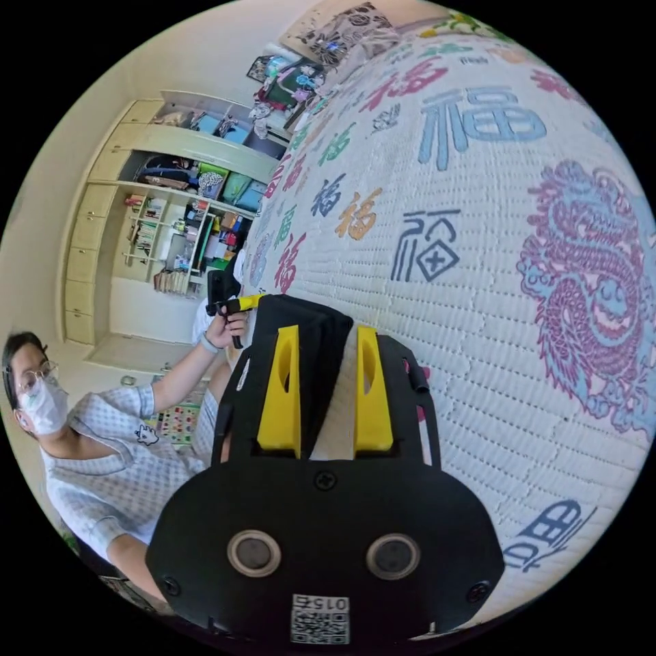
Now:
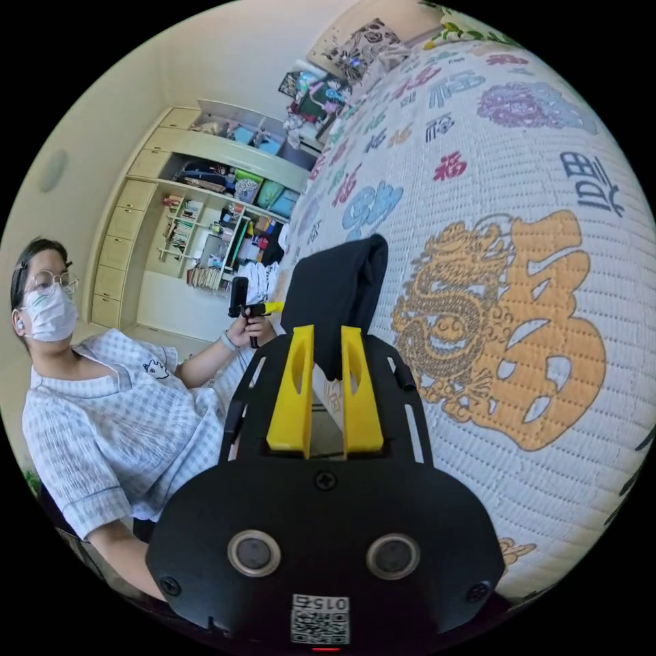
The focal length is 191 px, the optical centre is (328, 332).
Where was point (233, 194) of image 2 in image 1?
[196, 190]
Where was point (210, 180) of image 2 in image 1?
[171, 176]
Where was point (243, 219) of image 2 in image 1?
[208, 216]
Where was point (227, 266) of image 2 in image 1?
[193, 267]
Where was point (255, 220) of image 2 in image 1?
[221, 216]
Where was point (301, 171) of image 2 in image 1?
[269, 160]
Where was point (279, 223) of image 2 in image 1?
[246, 219]
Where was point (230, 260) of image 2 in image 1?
[197, 260]
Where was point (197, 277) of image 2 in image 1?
[164, 282]
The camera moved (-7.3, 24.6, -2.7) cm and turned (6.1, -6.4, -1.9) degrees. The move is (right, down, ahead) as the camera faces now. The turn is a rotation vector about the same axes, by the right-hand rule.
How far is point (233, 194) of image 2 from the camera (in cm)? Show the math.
Same point in image 1: (196, 190)
Lens distortion: too large to triangulate
Depth by eye ≈ 196.5 cm
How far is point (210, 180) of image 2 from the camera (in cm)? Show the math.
Same point in image 1: (171, 176)
Lens distortion: too large to triangulate
Depth by eye ≈ 167.1 cm
